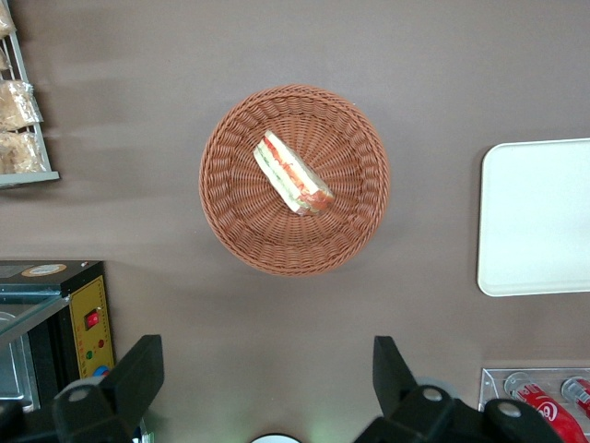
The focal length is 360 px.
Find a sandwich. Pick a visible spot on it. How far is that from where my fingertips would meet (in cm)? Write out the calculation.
Where the fingertips would meet: at (271, 341), depth ≈ 16.3 cm
Sandwich: at (293, 173), depth ≈ 49.7 cm
Ahead = object depth - fingertip depth = 49.7 - 16.3 = 33.4 cm
Right of the fingertips ≈ 0.7 cm
Down from the fingertips ≈ -12.5 cm
Total distance = √(ahead² + right² + down²) = √(33.4² + 0.7² + (-12.5)²) = 35.7 cm
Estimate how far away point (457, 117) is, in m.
0.579
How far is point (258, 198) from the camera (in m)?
0.599
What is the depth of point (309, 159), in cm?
57.5
